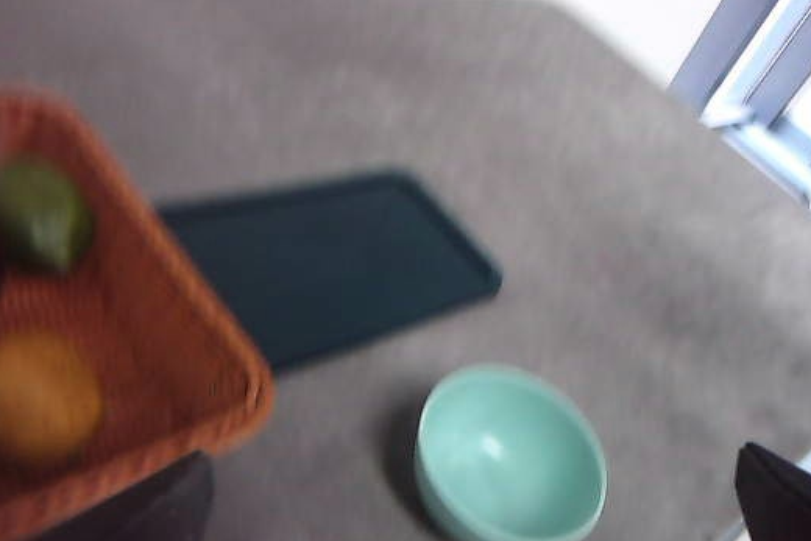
Would nudging the camera leftward bring the basket @ column 183, row 378 closer to the middle of the view?
yes
Would it be wrong to say the gripper is to the right of the orange-yellow fruit @ column 35, row 393 in the wrist camera image?
no
